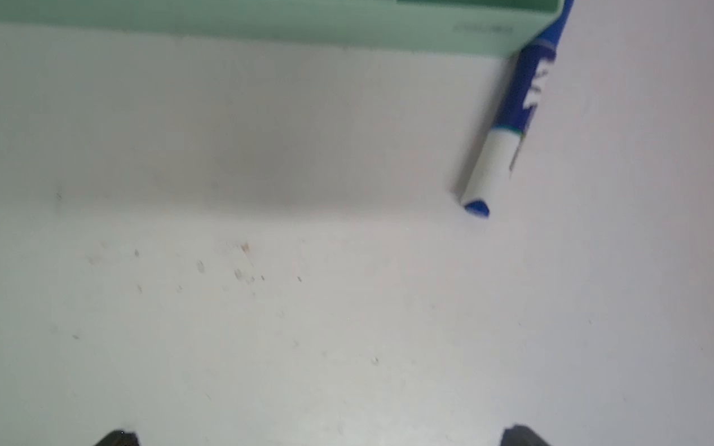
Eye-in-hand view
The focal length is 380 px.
Tell me which of the spot at (647, 27) and the spot at (102, 183) sits nearer to the lens. spot at (102, 183)
Is the gap between the camera and the spot at (83, 65) smaller than 450 mm? True or false? True
What's the camera depth reading for the spot at (466, 265)? Use millimetres. Leave out the unit. 231
Kindly provide the distance between the spot at (514, 115) and the spot at (439, 248). Use millimetres. Leave out the unit. 80
